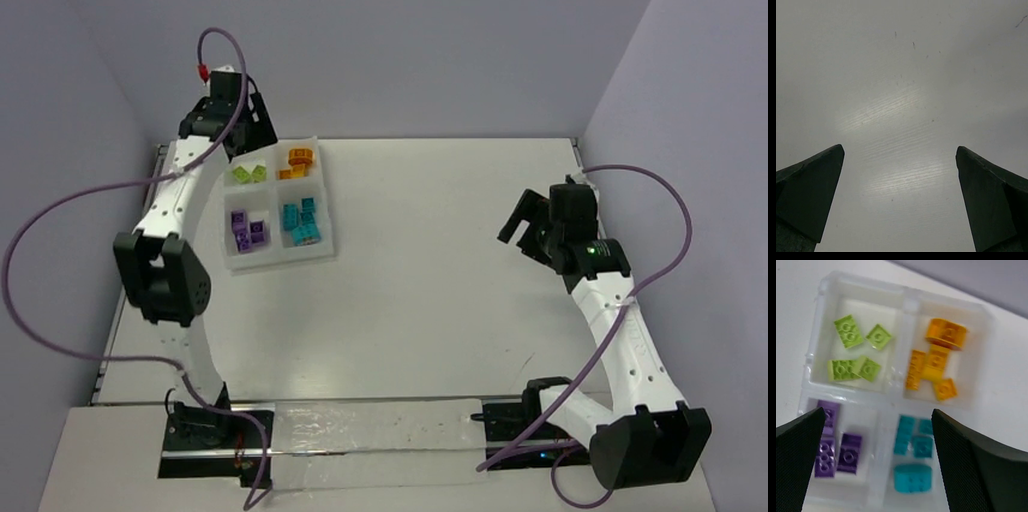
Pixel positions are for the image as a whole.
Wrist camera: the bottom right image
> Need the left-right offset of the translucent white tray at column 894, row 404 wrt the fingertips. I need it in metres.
right: 0.017 m
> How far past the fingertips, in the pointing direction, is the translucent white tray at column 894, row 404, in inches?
3.3 in
